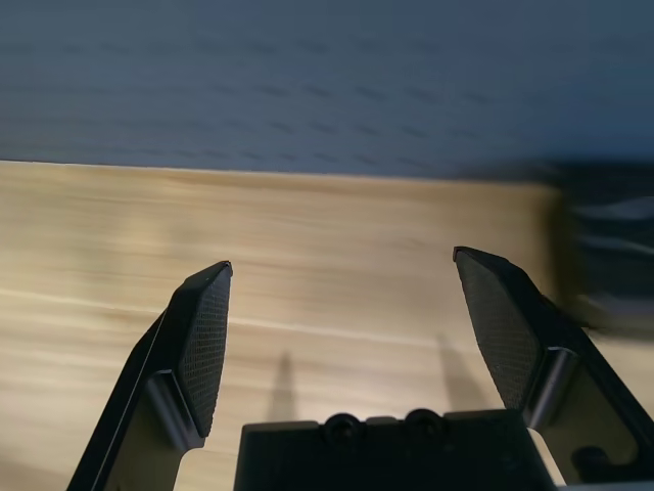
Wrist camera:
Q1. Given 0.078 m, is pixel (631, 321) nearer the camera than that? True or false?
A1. False.

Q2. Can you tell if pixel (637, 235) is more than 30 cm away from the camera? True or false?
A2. False.

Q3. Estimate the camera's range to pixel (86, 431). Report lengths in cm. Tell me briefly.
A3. Measured from the camera, pixel (86, 431) is 19.4 cm away.

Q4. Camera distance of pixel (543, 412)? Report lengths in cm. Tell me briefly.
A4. Pixel (543, 412) appears at a camera distance of 8.6 cm.

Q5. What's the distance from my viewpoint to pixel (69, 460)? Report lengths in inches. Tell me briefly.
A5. Looking through the camera, pixel (69, 460) is about 7.4 in away.

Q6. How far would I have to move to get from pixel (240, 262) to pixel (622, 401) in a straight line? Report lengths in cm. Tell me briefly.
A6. The distance of pixel (240, 262) from pixel (622, 401) is about 18.9 cm.

